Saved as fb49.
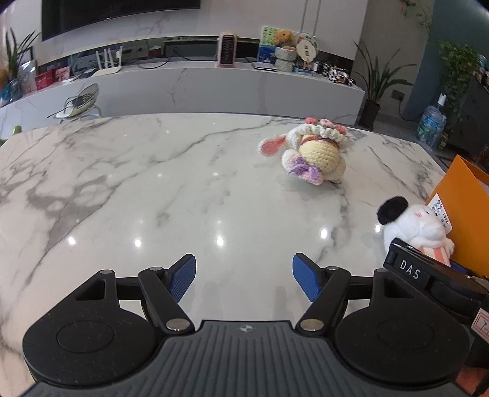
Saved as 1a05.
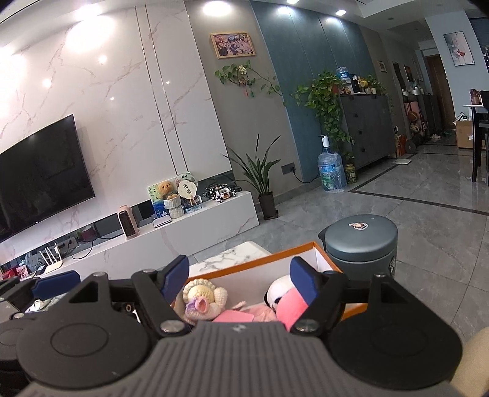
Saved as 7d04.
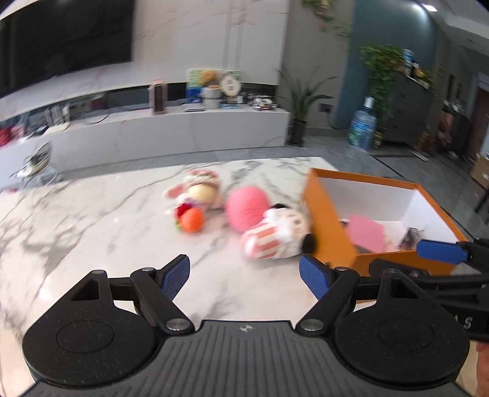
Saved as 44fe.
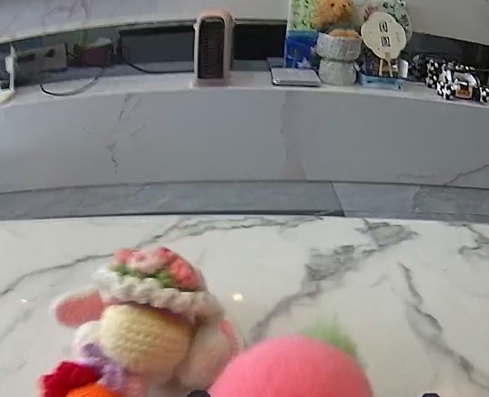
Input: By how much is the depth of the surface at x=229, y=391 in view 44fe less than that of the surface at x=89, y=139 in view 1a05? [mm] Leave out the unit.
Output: 1307
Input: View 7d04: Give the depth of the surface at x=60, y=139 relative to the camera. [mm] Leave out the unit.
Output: 1096
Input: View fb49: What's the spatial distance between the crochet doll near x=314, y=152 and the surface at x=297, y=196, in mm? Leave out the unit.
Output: 58
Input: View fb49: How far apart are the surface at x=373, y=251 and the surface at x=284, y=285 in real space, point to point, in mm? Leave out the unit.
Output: 116
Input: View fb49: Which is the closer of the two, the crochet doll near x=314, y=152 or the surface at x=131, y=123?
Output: crochet doll near x=314, y=152
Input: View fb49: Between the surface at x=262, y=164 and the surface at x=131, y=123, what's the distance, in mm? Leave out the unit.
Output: 258
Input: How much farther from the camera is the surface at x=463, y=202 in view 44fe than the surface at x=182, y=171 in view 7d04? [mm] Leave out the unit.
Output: 824
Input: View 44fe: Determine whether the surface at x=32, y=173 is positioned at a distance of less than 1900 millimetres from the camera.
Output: yes
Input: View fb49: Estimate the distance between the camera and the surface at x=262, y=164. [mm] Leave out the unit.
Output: 309
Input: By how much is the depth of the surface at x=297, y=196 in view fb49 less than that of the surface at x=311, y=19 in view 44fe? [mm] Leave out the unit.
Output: 1177
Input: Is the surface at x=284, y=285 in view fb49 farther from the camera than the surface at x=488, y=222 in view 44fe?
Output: no
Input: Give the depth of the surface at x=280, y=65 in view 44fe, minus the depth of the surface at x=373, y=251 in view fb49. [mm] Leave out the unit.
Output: 1357
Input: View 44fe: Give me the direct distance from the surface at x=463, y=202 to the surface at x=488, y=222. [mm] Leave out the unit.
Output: 126
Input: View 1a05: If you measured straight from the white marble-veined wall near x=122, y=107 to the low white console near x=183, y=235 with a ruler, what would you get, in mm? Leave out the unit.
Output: 1151
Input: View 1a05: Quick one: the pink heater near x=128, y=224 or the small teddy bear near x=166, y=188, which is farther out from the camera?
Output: small teddy bear
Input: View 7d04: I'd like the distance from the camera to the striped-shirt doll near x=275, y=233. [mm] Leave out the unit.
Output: 329
